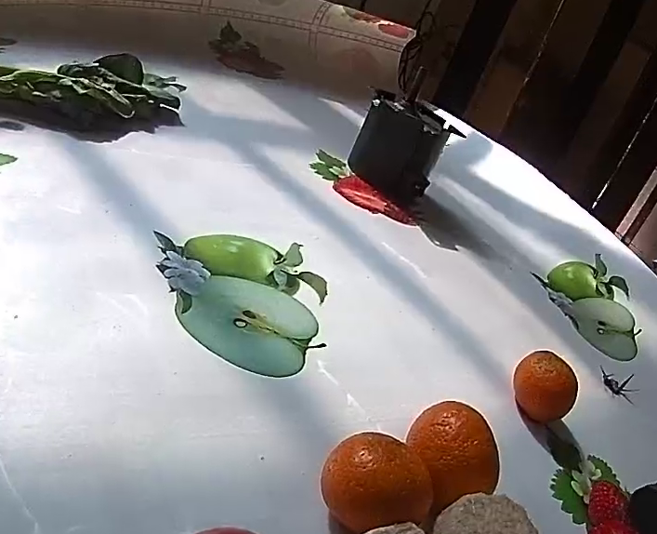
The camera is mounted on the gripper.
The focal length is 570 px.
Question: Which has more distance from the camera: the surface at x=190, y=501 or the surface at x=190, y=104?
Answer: The surface at x=190, y=104.

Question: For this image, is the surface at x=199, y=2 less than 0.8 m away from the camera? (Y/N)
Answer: Y.

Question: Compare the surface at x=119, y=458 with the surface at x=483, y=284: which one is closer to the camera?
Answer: The surface at x=119, y=458.

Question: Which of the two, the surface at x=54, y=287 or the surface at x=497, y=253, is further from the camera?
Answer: The surface at x=497, y=253.

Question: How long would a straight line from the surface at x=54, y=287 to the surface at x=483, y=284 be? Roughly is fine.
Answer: 0.24 m.

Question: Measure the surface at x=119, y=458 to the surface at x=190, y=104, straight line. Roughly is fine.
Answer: 0.32 m.

